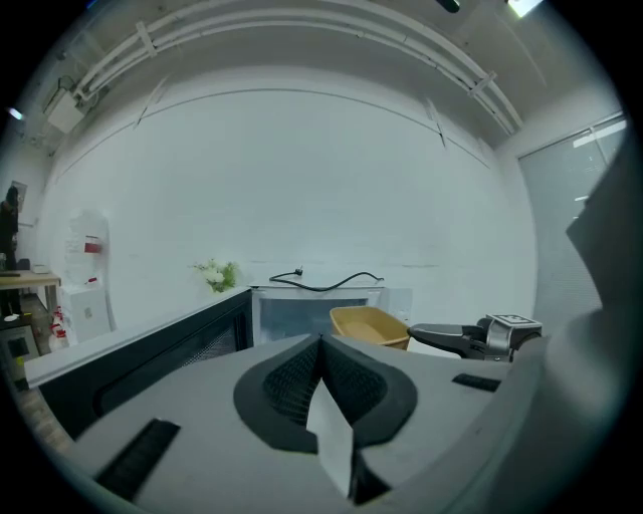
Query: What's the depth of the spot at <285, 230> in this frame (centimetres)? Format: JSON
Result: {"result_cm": 67.3}
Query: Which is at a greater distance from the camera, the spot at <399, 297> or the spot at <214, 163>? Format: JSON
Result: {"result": "spot at <214, 163>"}
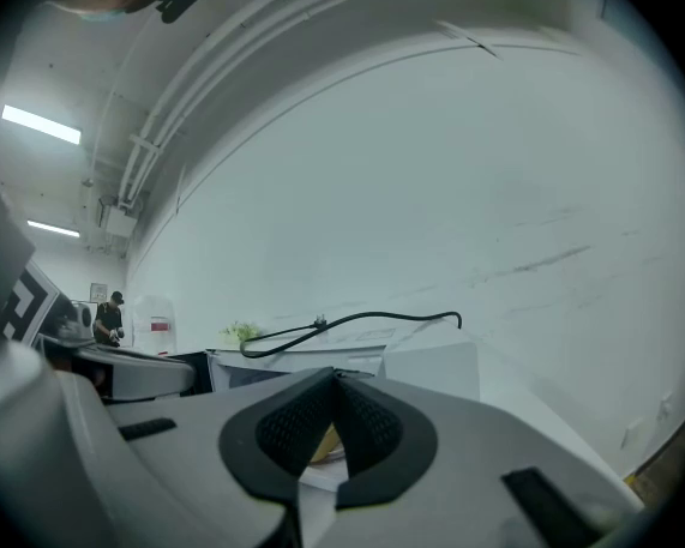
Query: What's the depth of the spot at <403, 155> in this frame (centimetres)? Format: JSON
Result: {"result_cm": 53.3}
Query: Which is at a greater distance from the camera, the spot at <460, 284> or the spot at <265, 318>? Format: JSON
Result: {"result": "spot at <265, 318>"}
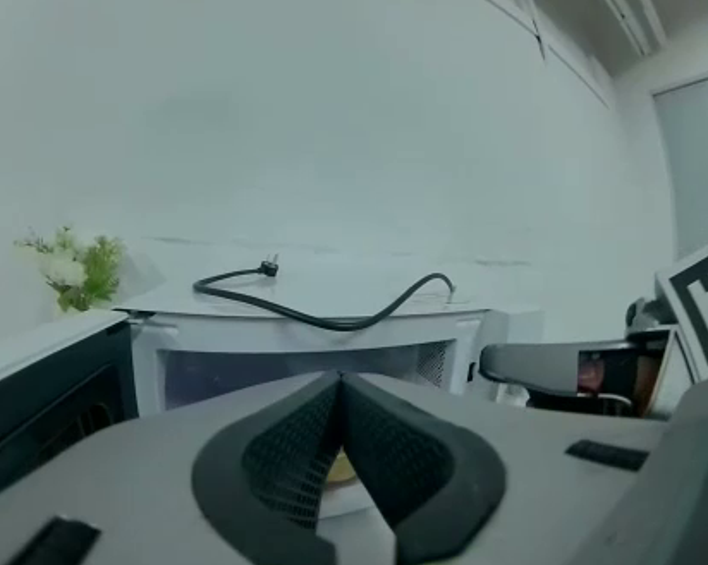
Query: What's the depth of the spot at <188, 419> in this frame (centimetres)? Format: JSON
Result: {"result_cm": 6.8}
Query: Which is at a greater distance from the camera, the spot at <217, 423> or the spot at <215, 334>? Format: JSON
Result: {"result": "spot at <215, 334>"}
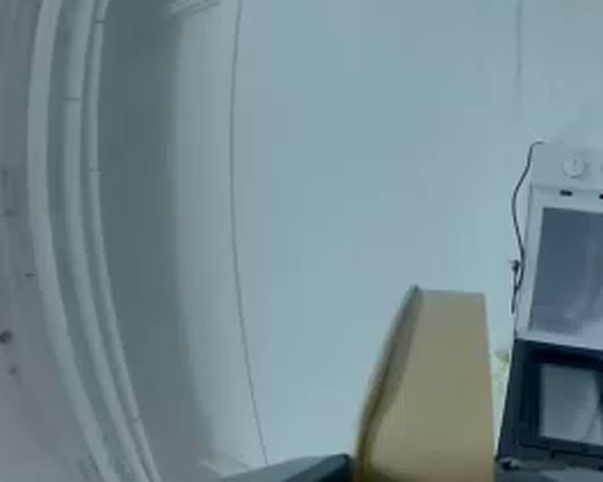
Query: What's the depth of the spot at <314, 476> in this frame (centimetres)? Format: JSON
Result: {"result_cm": 8.8}
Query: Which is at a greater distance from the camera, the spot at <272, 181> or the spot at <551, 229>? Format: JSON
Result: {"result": "spot at <272, 181>"}
